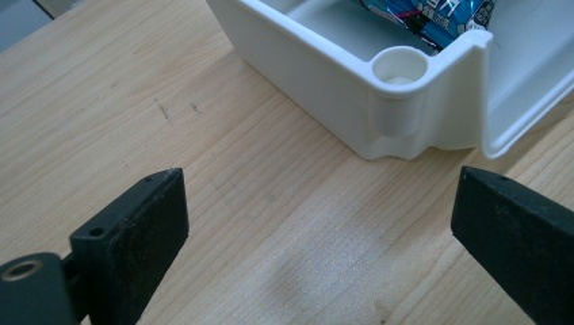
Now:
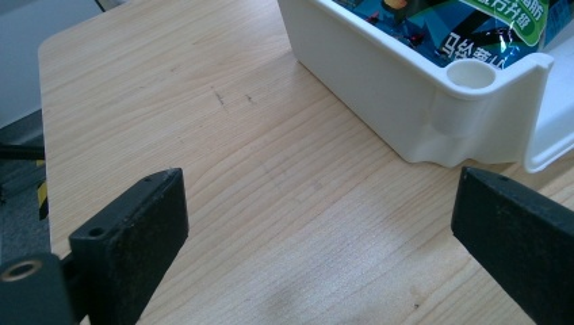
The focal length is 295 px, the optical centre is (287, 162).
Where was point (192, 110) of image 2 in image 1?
[136, 128]
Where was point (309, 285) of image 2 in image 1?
[268, 312]
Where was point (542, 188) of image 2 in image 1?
[508, 172]
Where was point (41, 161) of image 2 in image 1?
hidden
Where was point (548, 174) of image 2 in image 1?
[513, 153]
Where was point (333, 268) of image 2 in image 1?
[293, 290]
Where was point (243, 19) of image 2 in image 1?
[184, 19]
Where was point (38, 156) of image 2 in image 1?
hidden
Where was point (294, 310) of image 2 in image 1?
out of view
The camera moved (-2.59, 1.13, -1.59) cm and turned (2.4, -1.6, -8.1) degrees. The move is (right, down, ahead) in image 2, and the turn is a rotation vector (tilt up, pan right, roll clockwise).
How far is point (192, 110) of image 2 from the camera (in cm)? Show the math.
Same point in image 1: (136, 128)
Lens distortion: small
With the camera's turn undone = (136, 128) rotated by (-2.4, 1.6, 8.1) degrees = (152, 121)
Disparity in x = 152 - 192 = -40 px
Pixels from centre = 152 - 287 = -135 px
Depth = (focal length × move right - pixels from centre × move ahead) / disparity = (295 × (-2.59) - (-135) × (-1.59)) / (-40) = (-764.05 - 214.65) / (-40) = -978.7 / (-40) = 24.5 cm
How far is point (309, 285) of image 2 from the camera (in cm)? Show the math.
Same point in image 1: (268, 312)
Lens distortion: small
With the camera's turn undone = (268, 312) rotated by (-2.4, 1.6, 8.1) degrees = (254, 324)
Disparity in x = 254 - 309 = -55 px
Pixels from centre = 254 - 287 = -33 px
Depth = (focal length × move right - pixels from centre × move ahead) / disparity = (295 × (-2.59) - (-33) × (-1.59)) / (-55) = (-764.05 - 52.47) / (-55) = -816.52 / (-55) = 14.8 cm
